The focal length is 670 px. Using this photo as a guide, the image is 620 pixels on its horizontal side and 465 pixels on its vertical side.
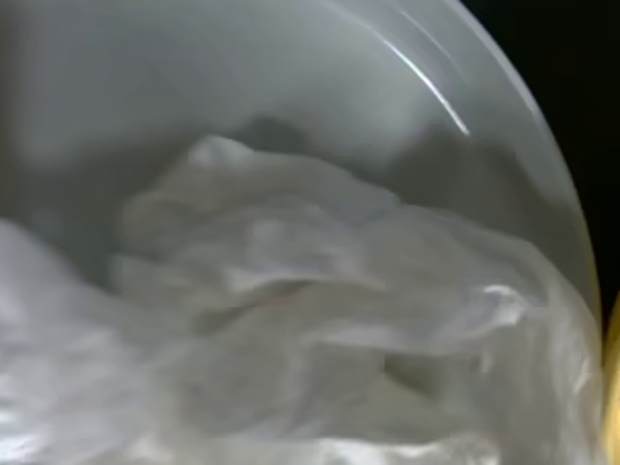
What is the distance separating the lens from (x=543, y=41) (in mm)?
135

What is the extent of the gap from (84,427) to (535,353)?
9.6 centimetres

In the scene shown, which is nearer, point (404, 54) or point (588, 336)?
point (588, 336)

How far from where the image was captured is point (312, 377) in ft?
0.428

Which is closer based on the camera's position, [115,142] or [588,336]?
[588,336]

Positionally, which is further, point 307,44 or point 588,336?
point 307,44

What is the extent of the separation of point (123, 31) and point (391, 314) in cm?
8.1

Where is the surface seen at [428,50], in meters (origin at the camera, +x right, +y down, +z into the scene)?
(0.024, -0.037, 0.135)

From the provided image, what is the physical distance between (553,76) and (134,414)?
113 millimetres

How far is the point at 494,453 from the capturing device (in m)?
0.118

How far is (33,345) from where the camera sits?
5.67 inches

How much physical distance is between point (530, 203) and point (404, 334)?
0.038 metres

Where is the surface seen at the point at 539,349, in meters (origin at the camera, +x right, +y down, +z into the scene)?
(0.041, 0.021, 0.115)

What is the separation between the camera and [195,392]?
0.140 metres

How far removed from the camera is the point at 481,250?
0.127 metres

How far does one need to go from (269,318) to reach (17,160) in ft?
0.219

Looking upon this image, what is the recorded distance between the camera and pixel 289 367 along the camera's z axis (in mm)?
132

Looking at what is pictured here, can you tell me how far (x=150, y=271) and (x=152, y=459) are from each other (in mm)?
41

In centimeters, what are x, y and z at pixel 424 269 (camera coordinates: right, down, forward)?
(2.2, 0.7, 12.7)

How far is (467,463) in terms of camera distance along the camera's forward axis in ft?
0.391

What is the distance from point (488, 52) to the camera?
130 mm
